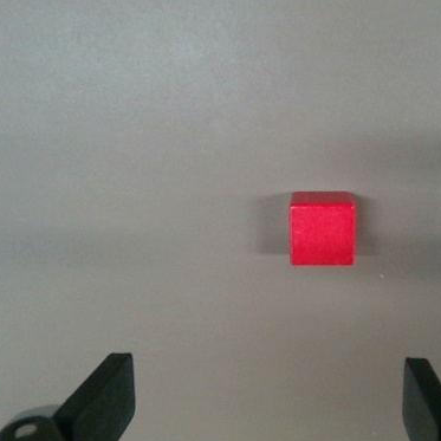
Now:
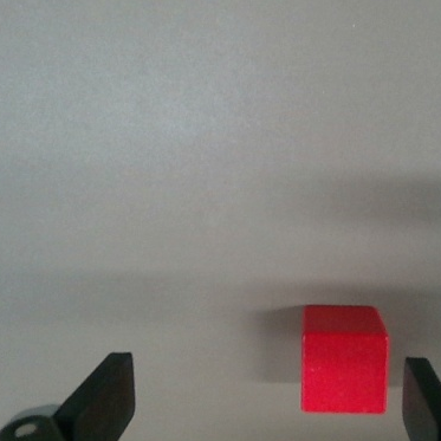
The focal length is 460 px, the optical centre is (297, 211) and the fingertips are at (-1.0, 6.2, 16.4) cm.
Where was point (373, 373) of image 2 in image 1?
[343, 232]
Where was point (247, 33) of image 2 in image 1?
out of view
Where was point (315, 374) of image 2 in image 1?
[299, 235]
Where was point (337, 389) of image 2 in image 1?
[316, 246]
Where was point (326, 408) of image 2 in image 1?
[309, 261]
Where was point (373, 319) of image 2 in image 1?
[344, 197]
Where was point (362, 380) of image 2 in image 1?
[335, 238]
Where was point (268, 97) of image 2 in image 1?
[259, 23]
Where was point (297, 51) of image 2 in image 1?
out of view
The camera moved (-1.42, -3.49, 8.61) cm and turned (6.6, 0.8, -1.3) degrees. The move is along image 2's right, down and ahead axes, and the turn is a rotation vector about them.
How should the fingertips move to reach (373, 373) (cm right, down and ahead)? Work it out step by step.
Match in image 1: (343, 232)
Lens distortion: small
Without the rotation = (343, 232) rotated by (-6.6, -0.8, 1.3) degrees = (336, 287)
Shift in y = 287 - 373 = -86 px
Pixels from centre = 287 - 211 = 76 px
Depth = (focal length * move down - pixels from centre * move ahead) / shift = (460 * (-3.49) - 76 * 8.61) / (-86) = (-1605.4 - 654.36) / (-86) = -2259.76 / (-86) = 26.3 cm
Right of the camera = (x - centre x) * depth / focal length = (373 - 297) * 26.3 / 460 = 4.3 cm
Down from the camera = (y - centre y) * depth / focal length = (373 - 211) * 26.3 / 460 = 9.3 cm
From the fingertips = (right, down, depth) - fingertips = (4.3, 9.3, 26.3) - (-1.0, 6.2, 16.4) = (5.3, 3.1, 9.9) cm
Is that point where the fingertips would close? no
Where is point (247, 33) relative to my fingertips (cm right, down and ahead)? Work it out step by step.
Match in image 1: out of view, so can't triangulate
Estimated depth ~ 28.7 cm
Right of the camera = (x - centre x) * depth / focal length = (247 - 297) * 28.7 / 460 = -3.1 cm
Down from the camera = (y - centre y) * depth / focal length = (33 - 211) * 28.7 / 460 = -11.1 cm
From the fingertips = (right, down, depth) - fingertips = (-3.1, -11.1, 28.7) - (-1.0, 6.2, 16.4) = (-2.1, -17.3, 12.3) cm
Is that point where the fingertips would close? no
